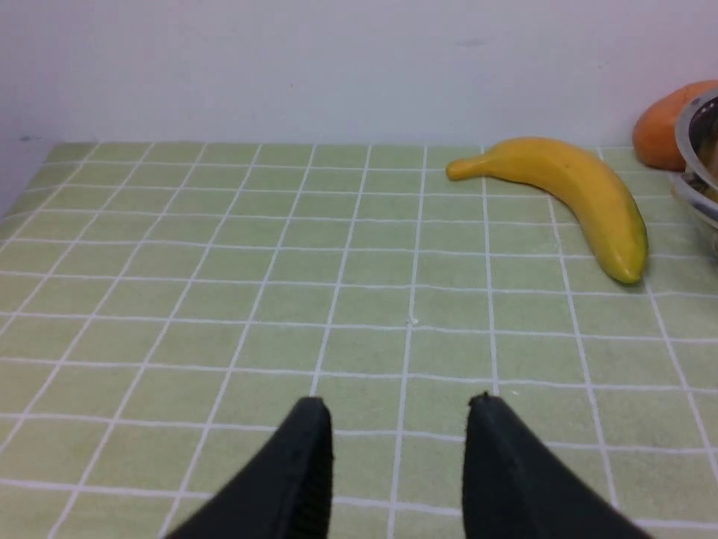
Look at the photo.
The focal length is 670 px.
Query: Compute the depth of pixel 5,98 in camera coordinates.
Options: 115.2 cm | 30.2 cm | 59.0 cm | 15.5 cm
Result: 59.0 cm
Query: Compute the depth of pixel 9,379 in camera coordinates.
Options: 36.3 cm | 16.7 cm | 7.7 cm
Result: 36.3 cm
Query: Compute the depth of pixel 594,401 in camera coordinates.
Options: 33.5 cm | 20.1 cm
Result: 33.5 cm
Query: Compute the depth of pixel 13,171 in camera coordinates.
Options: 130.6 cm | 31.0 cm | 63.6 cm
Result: 63.6 cm
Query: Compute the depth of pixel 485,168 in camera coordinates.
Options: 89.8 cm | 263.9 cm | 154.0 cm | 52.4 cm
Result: 52.4 cm
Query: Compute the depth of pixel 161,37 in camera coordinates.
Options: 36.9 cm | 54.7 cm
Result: 54.7 cm
